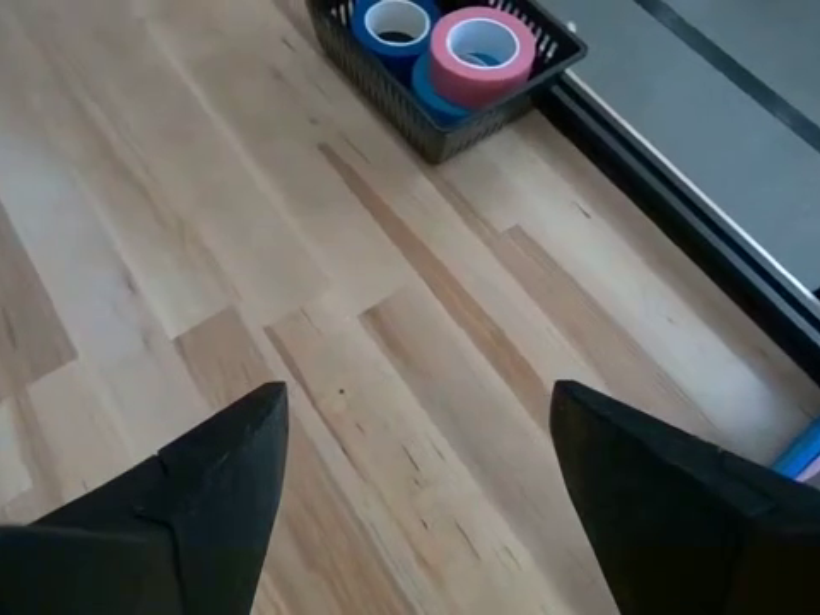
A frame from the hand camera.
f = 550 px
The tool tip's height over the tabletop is 175 millimetres.
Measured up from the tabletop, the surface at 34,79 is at 0 millimetres.
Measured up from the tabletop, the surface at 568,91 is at 17 millimetres.
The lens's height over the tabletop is 282 millimetres.
